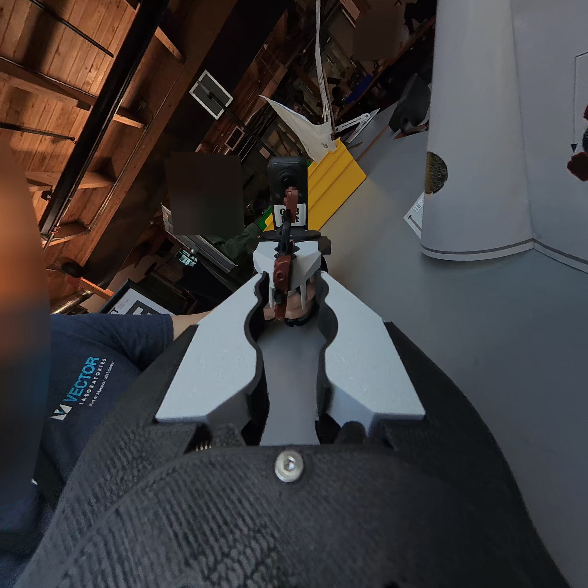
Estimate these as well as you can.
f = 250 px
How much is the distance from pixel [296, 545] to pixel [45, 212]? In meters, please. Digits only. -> 5.259
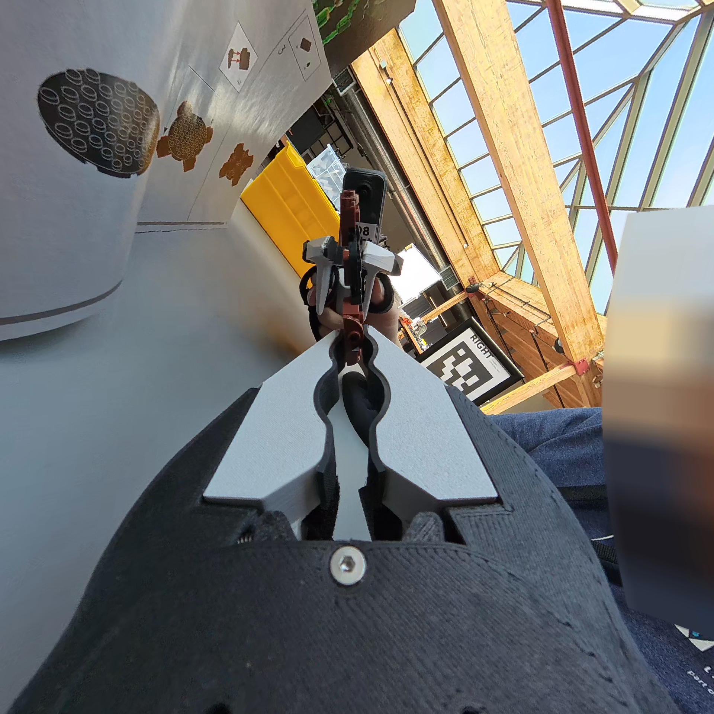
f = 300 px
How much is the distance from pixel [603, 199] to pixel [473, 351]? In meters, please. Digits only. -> 4.566
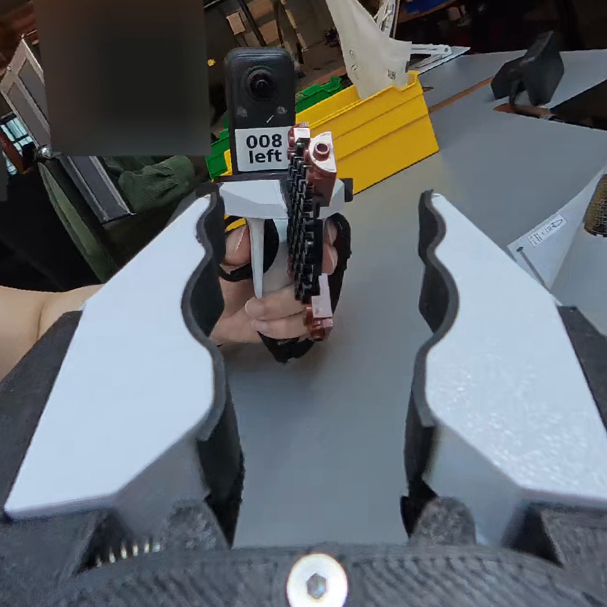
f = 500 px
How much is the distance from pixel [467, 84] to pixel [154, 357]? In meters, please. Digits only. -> 0.930
